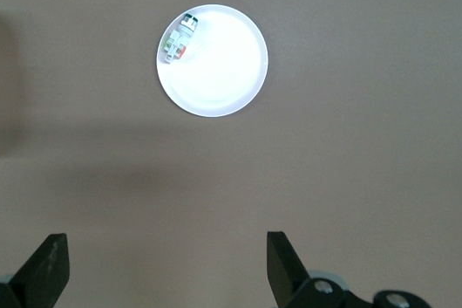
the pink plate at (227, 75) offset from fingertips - right: 7.9 centimeters, up: 8.0 centimeters, forward: 42.6 centimeters
